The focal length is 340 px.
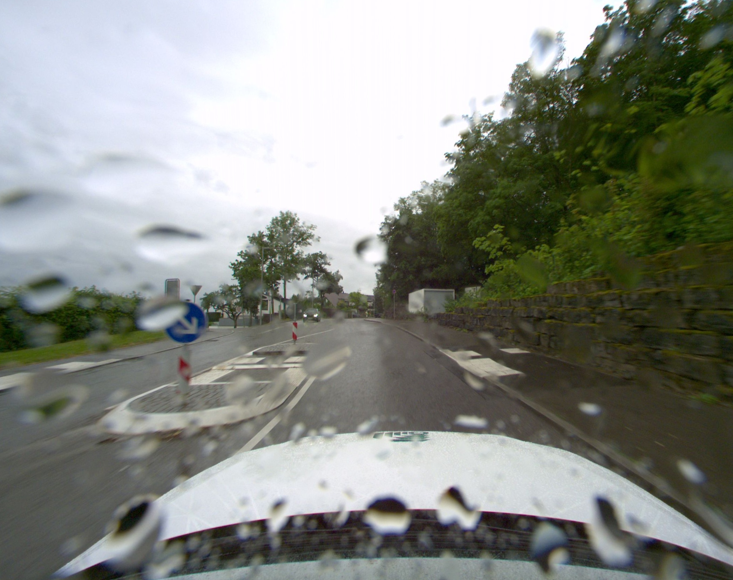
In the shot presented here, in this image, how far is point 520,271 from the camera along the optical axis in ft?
41.7

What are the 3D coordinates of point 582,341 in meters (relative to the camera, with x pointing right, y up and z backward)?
(5.01, -1.19, -7.43)

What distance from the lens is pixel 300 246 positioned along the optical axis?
46.6 meters

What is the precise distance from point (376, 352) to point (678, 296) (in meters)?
7.20

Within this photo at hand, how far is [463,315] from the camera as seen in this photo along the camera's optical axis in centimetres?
1692

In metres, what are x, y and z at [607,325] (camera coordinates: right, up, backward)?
(5.04, -0.72, -6.66)

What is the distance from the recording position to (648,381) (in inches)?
205

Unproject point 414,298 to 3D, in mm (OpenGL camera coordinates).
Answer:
(5024, -856, -34174)

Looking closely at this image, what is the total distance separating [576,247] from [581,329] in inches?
118

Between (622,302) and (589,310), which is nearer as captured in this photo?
(622,302)

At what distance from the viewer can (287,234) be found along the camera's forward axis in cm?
4784

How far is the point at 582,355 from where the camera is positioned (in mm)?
7344

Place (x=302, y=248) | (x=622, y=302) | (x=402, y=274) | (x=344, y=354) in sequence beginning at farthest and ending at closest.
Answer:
(x=302, y=248)
(x=402, y=274)
(x=344, y=354)
(x=622, y=302)

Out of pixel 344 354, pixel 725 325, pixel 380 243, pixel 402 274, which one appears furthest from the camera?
pixel 380 243

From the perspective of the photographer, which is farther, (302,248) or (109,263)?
(302,248)

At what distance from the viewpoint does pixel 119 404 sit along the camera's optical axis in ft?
15.6

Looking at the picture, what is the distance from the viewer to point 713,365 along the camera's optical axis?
4.42 metres

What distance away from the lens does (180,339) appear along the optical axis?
16.6 feet

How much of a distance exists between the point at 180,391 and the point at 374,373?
358cm

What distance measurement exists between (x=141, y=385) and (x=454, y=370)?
5.46 meters

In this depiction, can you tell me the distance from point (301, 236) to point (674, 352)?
1873 inches

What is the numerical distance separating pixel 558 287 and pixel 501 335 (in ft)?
10.6
